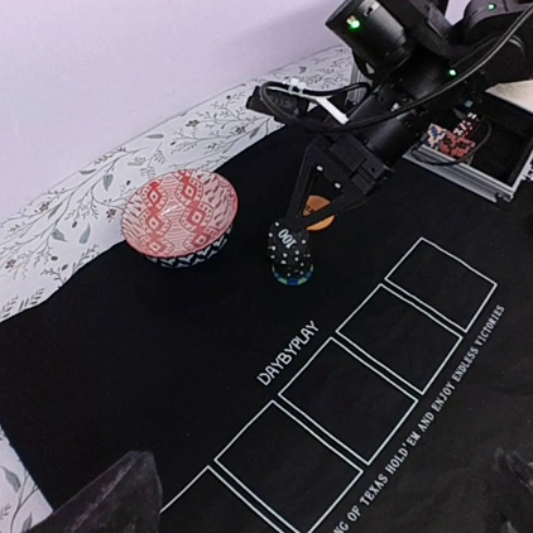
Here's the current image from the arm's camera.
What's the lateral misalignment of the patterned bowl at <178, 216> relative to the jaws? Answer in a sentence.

The horizontal offset in the image from the tool tip to the patterned bowl at <178, 216> is 0.154 meters to the left.

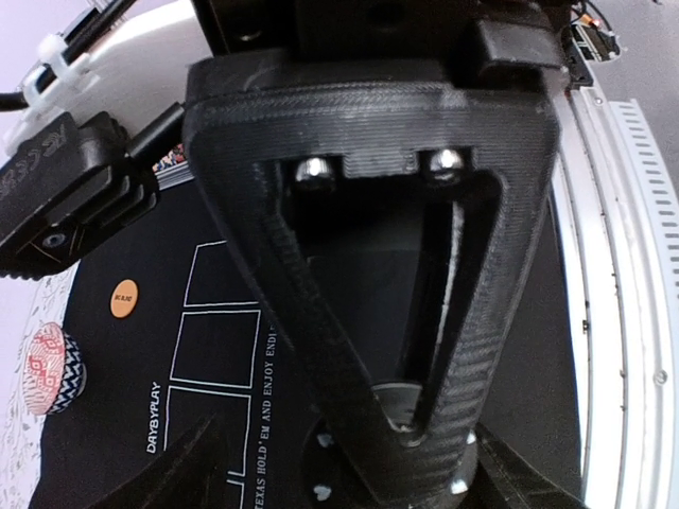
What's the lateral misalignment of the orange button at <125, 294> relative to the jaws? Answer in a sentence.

The horizontal offset in the image from the tool tip to the orange button at <125, 294> is 0.258 meters to the left.

